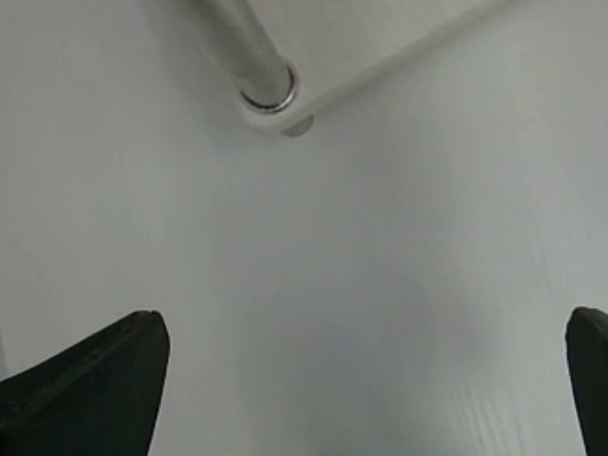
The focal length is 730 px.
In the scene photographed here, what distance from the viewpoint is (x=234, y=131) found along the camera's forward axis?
17.06 inches

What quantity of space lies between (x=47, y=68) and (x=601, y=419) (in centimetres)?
41.4

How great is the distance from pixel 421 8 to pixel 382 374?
0.197 meters

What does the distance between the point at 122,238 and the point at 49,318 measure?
0.065 meters

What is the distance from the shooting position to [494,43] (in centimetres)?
41.3

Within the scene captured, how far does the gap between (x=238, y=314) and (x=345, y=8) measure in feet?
0.589

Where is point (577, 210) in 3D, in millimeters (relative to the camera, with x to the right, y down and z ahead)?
(152, -10, 397)

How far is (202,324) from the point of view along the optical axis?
426mm

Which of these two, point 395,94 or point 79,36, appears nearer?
point 395,94

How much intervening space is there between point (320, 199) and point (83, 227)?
143 millimetres

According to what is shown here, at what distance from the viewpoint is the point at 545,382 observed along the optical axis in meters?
0.392

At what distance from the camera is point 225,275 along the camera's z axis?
0.427m

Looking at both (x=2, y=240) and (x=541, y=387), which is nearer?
(x=541, y=387)

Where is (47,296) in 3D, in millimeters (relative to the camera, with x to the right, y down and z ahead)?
(-151, 41, 444)

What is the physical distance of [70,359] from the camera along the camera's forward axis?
11.7 cm

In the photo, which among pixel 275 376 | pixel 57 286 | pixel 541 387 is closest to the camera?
pixel 541 387

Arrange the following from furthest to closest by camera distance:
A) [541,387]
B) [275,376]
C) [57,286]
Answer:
[57,286] > [275,376] > [541,387]

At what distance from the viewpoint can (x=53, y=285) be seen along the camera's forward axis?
44.4 cm

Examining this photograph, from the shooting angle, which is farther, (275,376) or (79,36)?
(79,36)

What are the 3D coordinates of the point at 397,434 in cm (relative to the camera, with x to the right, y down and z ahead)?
(5.2, 11.5, 40.2)

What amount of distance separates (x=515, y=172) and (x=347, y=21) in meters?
0.127

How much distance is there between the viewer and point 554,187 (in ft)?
1.312

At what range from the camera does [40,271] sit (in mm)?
446
